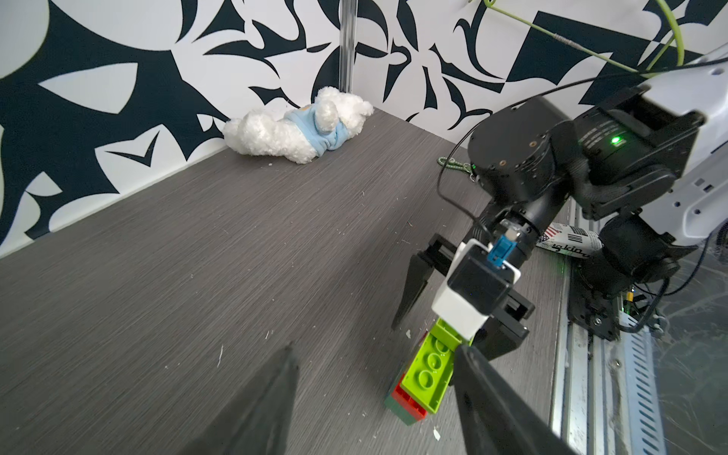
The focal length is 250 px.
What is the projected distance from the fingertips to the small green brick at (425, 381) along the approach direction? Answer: roughly 6.8 centimeters
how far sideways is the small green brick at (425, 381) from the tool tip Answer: right 4.6 centimeters
